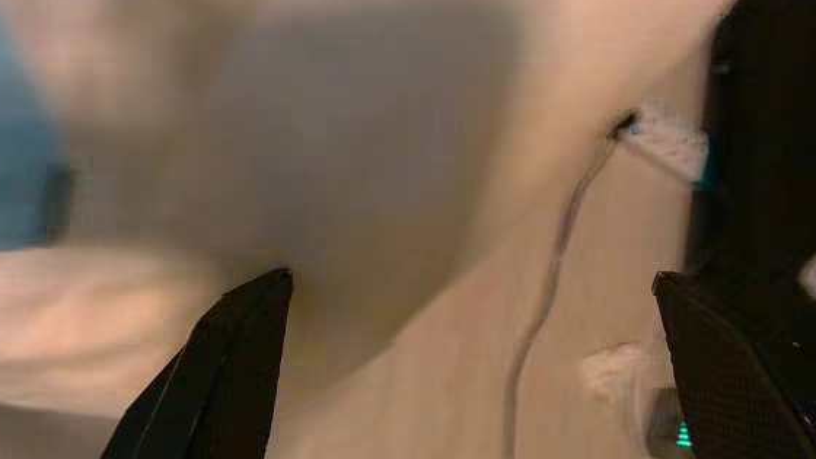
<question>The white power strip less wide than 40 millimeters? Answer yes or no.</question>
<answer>No.</answer>
